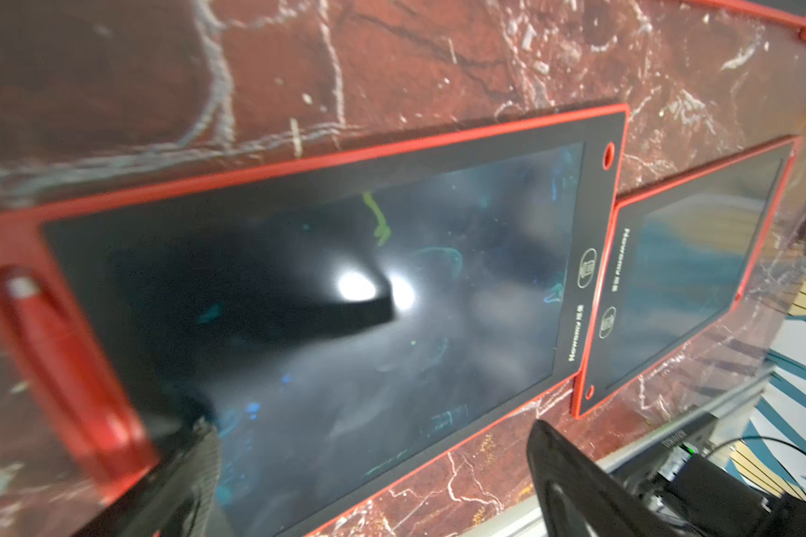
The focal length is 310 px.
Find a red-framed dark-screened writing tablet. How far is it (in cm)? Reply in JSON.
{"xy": [347, 302], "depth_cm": 10.7}
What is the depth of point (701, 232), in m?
0.21
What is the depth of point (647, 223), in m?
0.17
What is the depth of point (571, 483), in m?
0.07
